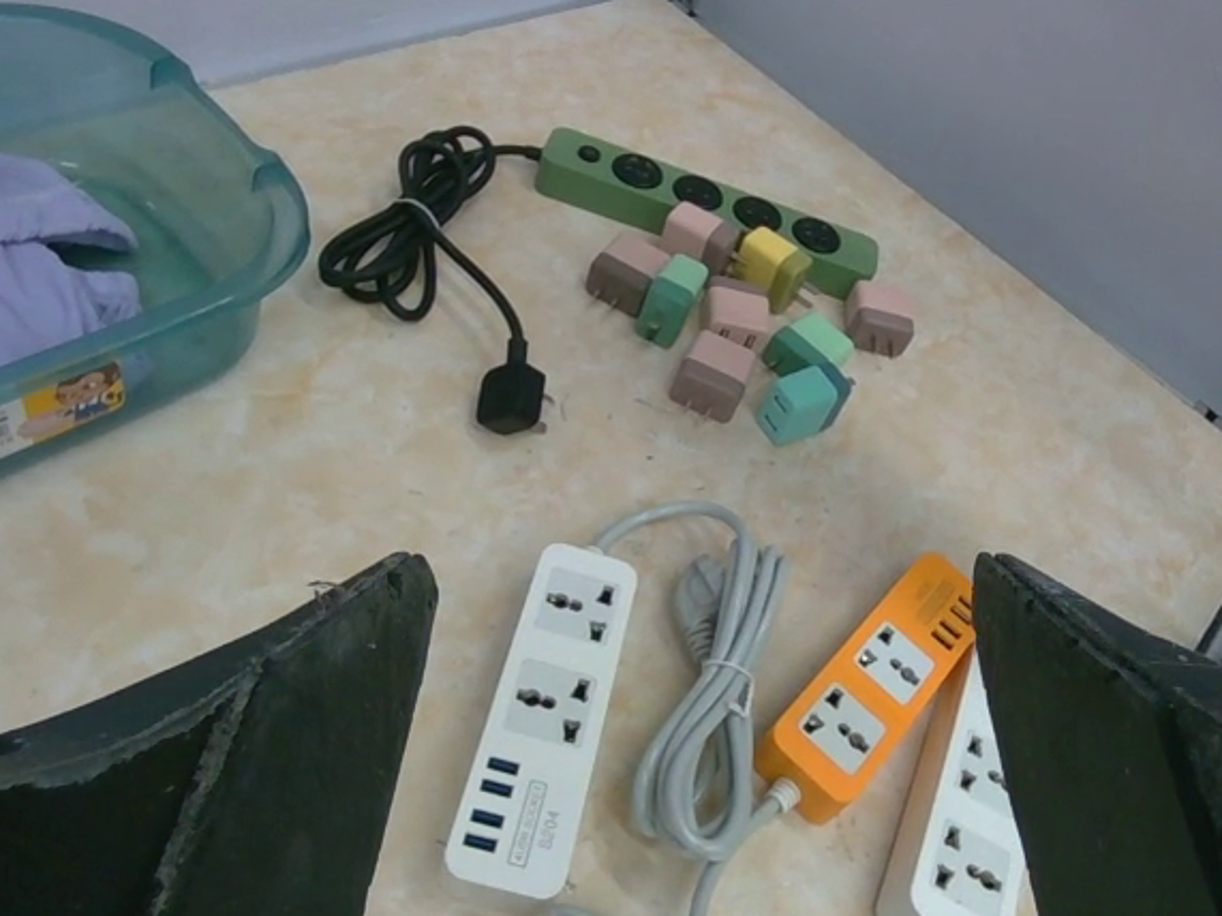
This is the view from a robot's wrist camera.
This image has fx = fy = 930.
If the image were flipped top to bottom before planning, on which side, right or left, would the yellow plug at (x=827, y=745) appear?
right
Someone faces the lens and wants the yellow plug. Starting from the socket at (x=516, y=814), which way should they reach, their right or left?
left
